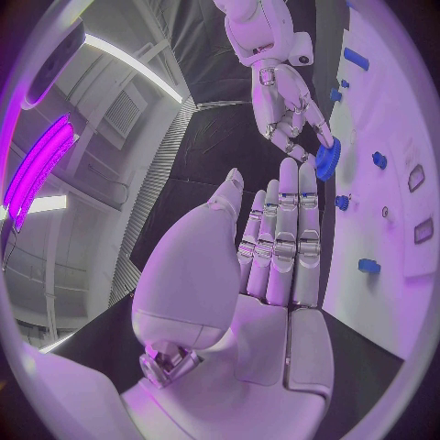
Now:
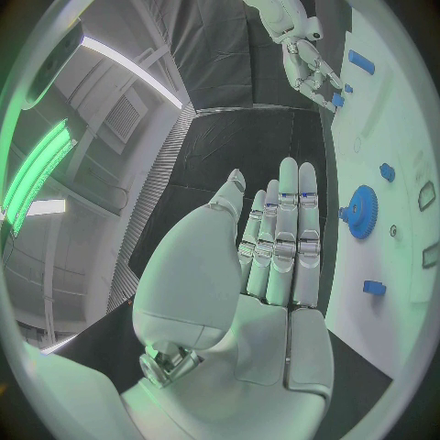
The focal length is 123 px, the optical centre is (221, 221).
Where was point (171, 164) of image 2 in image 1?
[172, 158]
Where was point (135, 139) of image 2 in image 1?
[135, 134]
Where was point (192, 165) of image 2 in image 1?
[193, 159]
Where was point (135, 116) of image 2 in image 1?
[134, 111]
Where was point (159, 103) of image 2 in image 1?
[159, 97]
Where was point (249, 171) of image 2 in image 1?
[249, 165]
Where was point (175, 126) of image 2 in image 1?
[175, 120]
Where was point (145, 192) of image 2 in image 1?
[146, 186]
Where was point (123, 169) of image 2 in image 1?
[123, 164]
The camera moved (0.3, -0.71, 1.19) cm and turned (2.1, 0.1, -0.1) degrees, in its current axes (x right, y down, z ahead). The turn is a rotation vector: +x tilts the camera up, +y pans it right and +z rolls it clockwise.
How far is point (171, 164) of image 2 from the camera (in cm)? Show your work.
Same point in image 1: (172, 158)
Lens distortion: too large to triangulate
Estimated depth ≈ 121.0 cm
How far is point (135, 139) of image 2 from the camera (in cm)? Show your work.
Same point in image 1: (135, 134)
Lens distortion: too large to triangulate
Estimated depth ≈ 154.3 cm
